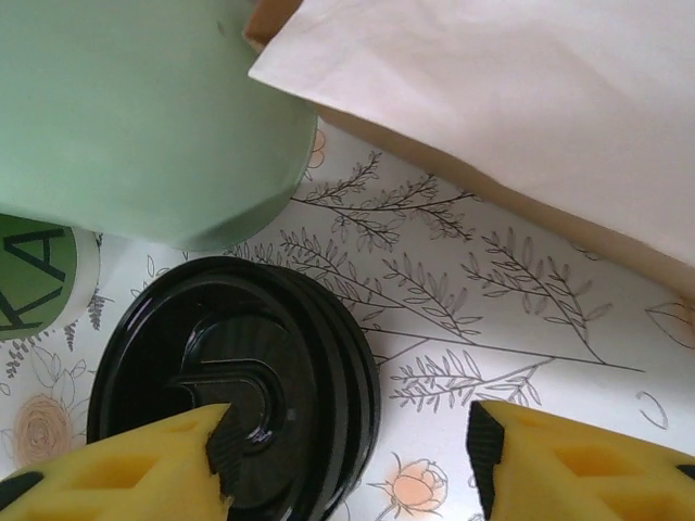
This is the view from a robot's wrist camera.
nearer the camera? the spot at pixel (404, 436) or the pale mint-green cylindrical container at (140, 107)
the pale mint-green cylindrical container at (140, 107)
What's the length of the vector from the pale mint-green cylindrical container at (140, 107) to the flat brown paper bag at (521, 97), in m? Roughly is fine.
about 0.09 meters
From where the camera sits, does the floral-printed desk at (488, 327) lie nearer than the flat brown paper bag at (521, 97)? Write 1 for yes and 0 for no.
0
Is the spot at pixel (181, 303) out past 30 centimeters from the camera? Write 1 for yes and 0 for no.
0
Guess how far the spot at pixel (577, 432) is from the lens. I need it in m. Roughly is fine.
about 0.07 meters
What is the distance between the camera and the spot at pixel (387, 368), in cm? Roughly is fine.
about 15 centimeters
